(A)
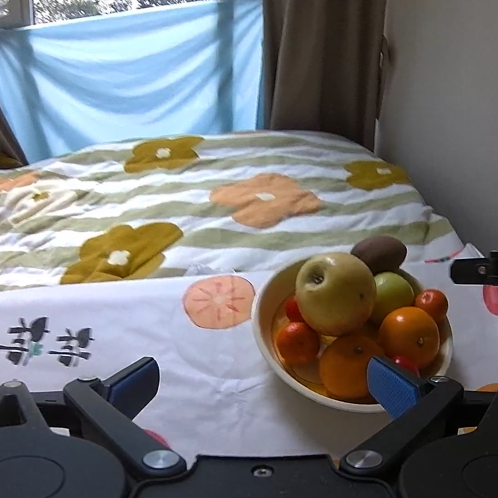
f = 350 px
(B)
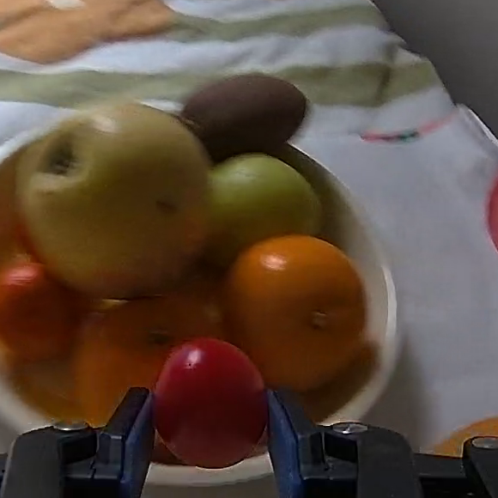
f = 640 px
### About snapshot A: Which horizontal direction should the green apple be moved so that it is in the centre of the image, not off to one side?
Left.

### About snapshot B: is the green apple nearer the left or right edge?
Left.

